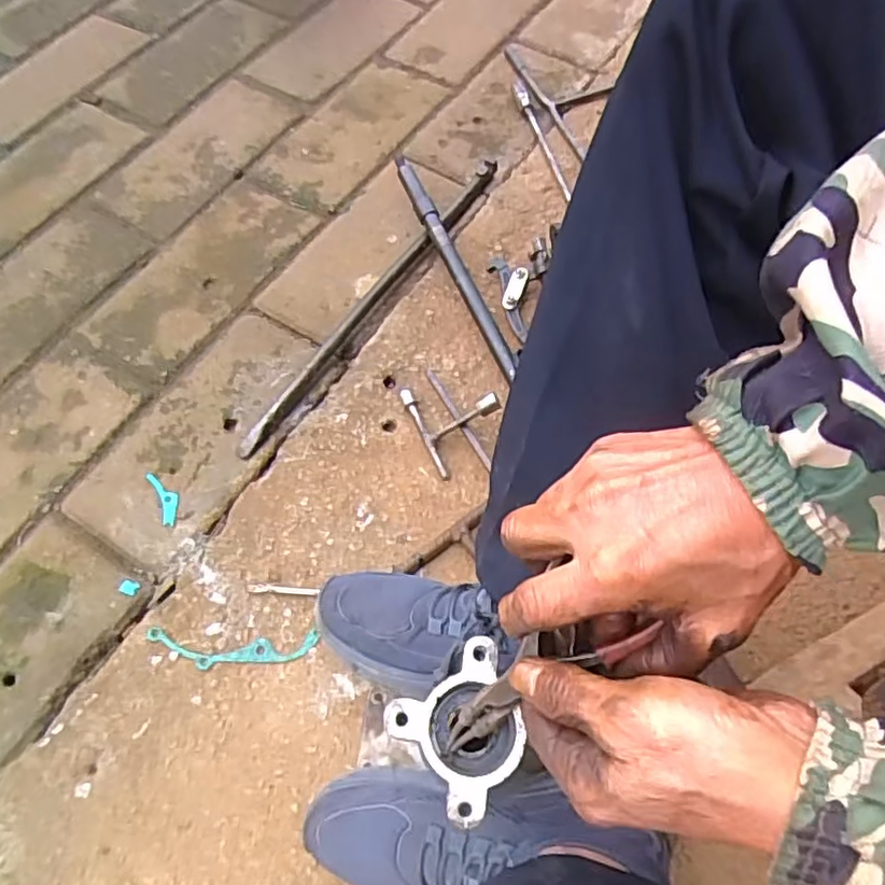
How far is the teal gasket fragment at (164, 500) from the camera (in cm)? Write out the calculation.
Edge pixels: (153, 473), (172, 527)
True span ≈ 5.6 cm
Span in the image = √((172 - 153)² + (527 - 473)²) = 57 px
Focal length ≈ 660 px
Depth = focal length · true span / span in the image = 660 · 5.6 / 57 = 64.8 cm
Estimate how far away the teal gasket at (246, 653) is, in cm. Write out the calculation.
Edge pixels: (146, 640), (318, 642)
True span ≈ 15.1 cm
Span in the image = √((318 - 146)² + (642 - 640)²) = 172 px
Depth = focal length · true span / span in the image = 660 · 15.1 / 172 = 57.9 cm
